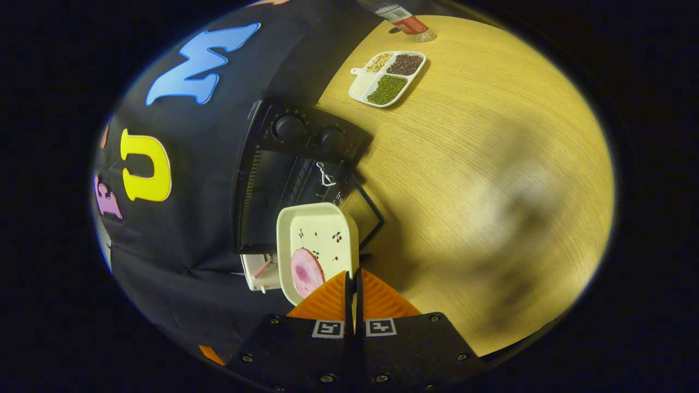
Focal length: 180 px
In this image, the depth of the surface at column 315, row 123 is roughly 21 centimetres.
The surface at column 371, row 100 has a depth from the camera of 26 centimetres.
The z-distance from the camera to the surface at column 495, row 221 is 13 centimetres.
